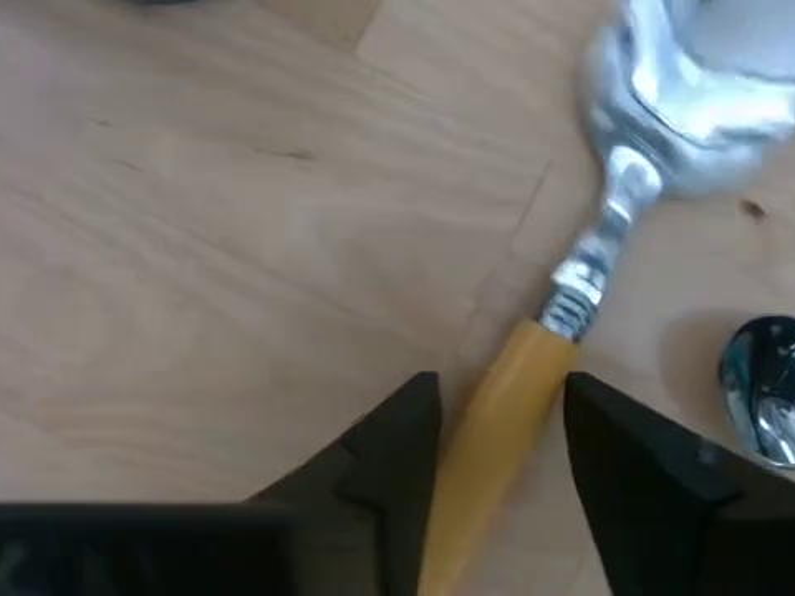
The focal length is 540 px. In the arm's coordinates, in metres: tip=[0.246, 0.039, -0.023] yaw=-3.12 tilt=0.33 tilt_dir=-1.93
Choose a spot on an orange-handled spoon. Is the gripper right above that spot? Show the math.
Orange-handled spoon: pixel (573, 302)
Going straight down, the gripper lands at: (499, 392)
Offset right in the picture ≈ 0.011 m
Offset up in the picture ≈ 0.019 m
Picture right, in the arm's axes = (cos(yaw), sin(yaw)) = (cos(-3.12), sin(-3.12)) = (-1.000, -0.022)
Picture up, in the arm's axes = (-sin(yaw), cos(yaw)) = (0.022, -1.000)
Move = offset right × picture right + offset up × picture up = 0.011 × (-1.000, -0.022) + 0.019 × (0.022, -1.000) = (-0.011, -0.019) m
Target = tip + move = (0.246, 0.039) + (-0.011, -0.019) = (0.235, 0.020) m
Distance to move = √((-0.011)² + (-0.019)²) = 0.022 m
Lined up (within 0.02 m)? 0.022 ≥ 0.02, so no
